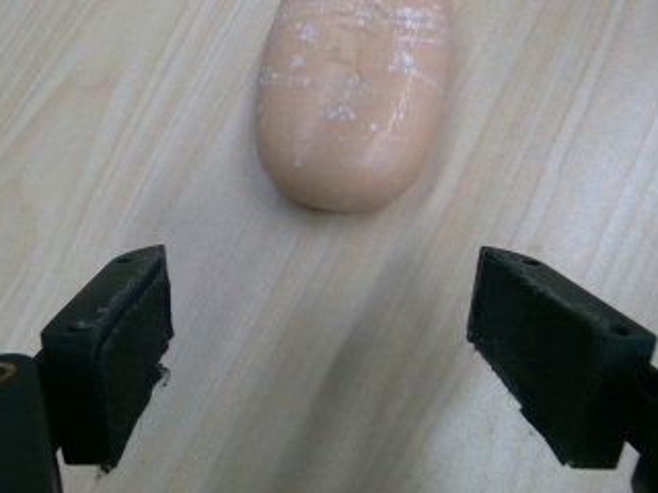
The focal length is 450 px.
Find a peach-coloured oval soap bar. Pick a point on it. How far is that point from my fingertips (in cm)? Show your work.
Where the fingertips would meet: pixel (319, 276), depth ≈ 11.4 cm
Peach-coloured oval soap bar: pixel (356, 66), depth ≈ 12.9 cm
Forward = object depth - fingertip depth = 12.9 - 11.4 = 1.5 cm
Right of the fingertips ≈ 1.2 cm
Down from the fingertips ≈ -6.0 cm
Straight-line distance = √(forward² + right² + down²) = √(1.5² + 1.2² + (-6.0)²) = 6.3 cm
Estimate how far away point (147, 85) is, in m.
0.170
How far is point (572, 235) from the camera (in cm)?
13.8
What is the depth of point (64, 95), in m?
0.175
